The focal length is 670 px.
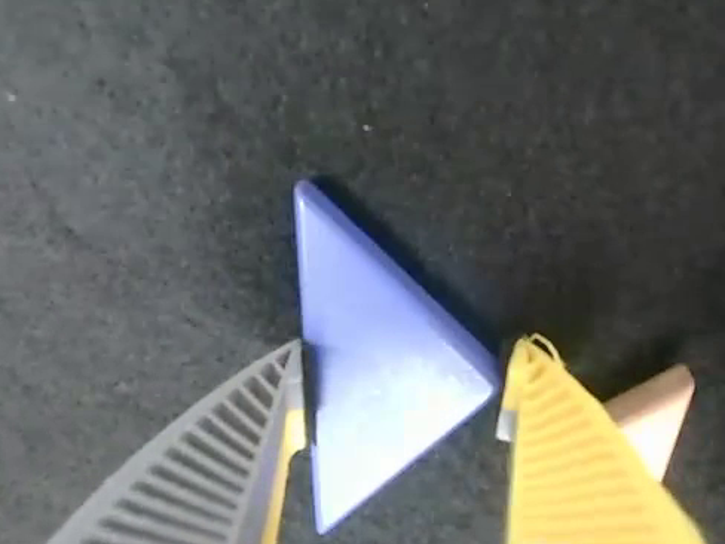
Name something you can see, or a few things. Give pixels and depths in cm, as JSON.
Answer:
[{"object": "violet triangle", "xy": [373, 342], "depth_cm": 11.0}]

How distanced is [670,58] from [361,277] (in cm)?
5.3

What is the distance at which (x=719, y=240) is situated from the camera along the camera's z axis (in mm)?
98

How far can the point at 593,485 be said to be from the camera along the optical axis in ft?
0.300

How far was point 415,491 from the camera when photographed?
0.122 metres

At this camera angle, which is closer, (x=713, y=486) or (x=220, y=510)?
(x=220, y=510)

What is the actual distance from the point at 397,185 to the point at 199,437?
4.6 cm

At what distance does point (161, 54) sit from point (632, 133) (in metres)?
0.066

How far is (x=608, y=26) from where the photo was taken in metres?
0.087

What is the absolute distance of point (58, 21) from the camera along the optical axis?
0.305ft

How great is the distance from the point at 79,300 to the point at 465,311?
62 millimetres

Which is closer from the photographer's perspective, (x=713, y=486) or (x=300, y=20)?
(x=300, y=20)

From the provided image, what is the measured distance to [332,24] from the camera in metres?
0.089

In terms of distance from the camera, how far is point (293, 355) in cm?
11.0

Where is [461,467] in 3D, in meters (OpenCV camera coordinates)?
(0.017, 0.034, 0.118)

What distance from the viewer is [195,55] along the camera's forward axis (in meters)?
0.093

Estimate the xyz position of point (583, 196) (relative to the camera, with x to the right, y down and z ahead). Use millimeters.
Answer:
(32, -11, 98)
